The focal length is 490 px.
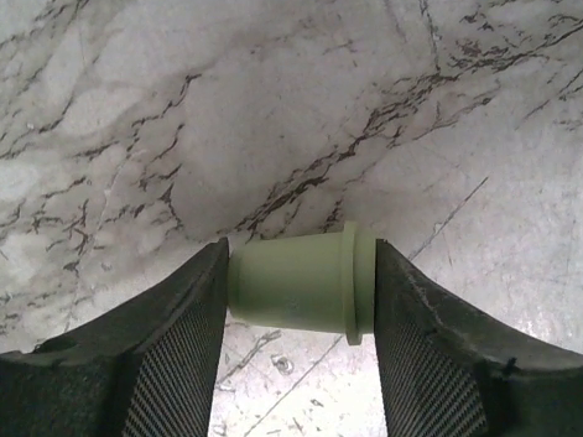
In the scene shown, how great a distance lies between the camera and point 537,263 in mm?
165

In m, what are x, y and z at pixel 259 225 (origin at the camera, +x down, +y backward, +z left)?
(0.002, -0.167, 0.011)

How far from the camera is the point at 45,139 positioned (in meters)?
0.165

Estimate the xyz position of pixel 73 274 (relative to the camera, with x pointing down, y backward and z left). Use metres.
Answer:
(0.019, -0.173, 0.076)

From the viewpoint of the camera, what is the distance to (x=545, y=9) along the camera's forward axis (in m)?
0.151

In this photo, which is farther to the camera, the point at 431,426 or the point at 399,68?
the point at 399,68

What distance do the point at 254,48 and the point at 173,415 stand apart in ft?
0.374

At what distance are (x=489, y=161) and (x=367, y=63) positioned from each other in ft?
0.172

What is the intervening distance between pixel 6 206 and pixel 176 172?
6.1cm

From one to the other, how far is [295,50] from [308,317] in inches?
3.34

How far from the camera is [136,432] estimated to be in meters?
0.069

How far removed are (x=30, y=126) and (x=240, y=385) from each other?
0.115 m

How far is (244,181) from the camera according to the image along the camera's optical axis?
0.541ft

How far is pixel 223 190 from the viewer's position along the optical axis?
0.166 meters

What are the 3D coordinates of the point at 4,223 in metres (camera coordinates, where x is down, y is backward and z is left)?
(0.002, -0.171, 0.100)

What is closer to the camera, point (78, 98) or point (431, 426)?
point (431, 426)

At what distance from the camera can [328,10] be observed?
154 millimetres

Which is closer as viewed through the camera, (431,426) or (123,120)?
(431,426)

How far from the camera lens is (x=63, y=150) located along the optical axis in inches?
6.53

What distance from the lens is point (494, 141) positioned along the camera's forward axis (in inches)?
6.24

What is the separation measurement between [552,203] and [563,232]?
0.011 metres
